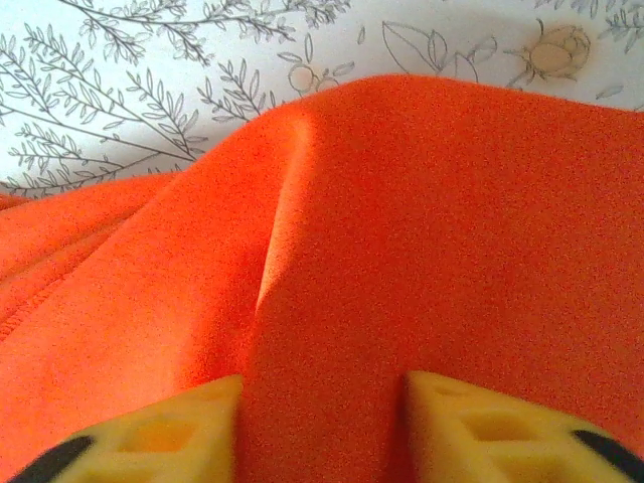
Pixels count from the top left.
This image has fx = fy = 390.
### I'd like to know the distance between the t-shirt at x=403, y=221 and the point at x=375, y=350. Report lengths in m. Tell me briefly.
Just about 0.032 m.

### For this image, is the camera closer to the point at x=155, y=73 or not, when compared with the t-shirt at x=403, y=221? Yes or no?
No.

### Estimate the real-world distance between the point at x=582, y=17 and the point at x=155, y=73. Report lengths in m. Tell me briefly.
Around 0.151 m, point to point.

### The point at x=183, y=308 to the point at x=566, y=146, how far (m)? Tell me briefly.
Roughly 0.108 m in a straight line.

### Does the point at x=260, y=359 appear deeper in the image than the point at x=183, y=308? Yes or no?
No.

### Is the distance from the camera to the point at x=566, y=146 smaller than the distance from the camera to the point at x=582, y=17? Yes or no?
Yes.

